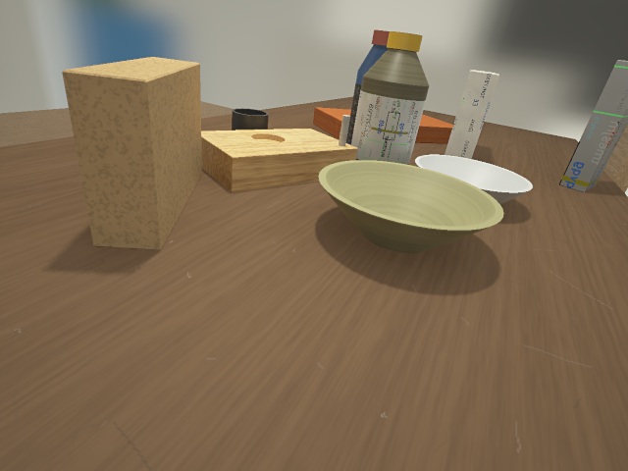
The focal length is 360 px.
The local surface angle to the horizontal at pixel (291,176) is 90°.
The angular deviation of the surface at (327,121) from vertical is 1°.
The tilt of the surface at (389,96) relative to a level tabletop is 89°.
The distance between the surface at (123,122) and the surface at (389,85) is 9 inches.
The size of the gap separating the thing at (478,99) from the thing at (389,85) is 3 inches.
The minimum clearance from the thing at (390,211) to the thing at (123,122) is 3 inches.
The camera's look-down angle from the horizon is 28°.
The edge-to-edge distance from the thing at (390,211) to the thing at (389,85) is 2 inches.
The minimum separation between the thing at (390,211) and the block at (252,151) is 2 inches.
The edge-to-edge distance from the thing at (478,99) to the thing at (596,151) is 4 inches.
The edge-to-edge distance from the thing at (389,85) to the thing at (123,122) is 6 inches.
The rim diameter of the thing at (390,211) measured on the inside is 4 inches.
